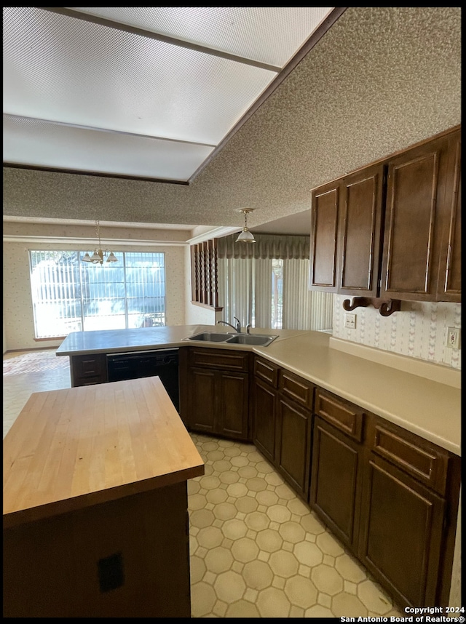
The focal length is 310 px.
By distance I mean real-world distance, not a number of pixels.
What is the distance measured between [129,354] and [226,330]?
41.9 inches

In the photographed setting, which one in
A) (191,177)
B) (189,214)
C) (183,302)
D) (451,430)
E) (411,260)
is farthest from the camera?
(183,302)

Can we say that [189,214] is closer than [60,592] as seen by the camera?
No

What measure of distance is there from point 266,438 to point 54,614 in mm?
1688

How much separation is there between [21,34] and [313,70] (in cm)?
89

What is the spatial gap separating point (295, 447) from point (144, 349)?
149 centimetres

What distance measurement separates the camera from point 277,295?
6.04 meters

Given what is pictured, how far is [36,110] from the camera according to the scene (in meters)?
1.31

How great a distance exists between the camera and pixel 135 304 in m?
7.00

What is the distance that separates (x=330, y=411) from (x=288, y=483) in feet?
2.74

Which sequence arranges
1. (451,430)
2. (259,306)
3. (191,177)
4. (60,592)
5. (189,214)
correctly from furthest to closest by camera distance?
(259,306) → (189,214) → (191,177) → (451,430) → (60,592)

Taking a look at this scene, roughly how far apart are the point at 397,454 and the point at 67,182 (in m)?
2.51

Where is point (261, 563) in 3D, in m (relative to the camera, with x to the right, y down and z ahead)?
(0.15, 1.35, 1.67)

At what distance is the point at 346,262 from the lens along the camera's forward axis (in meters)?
2.00

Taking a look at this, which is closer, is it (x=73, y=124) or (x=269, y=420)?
(x=73, y=124)

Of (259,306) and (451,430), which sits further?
(259,306)

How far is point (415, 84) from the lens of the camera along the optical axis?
3.45 ft

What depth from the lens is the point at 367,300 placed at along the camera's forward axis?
218cm

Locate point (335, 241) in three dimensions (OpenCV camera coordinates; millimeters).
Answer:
(688, -472, 2084)

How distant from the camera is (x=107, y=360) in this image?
2670 mm

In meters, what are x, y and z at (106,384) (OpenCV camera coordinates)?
(-0.72, 0.41, 1.77)

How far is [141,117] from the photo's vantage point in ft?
4.49

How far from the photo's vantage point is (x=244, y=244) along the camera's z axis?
5293 millimetres
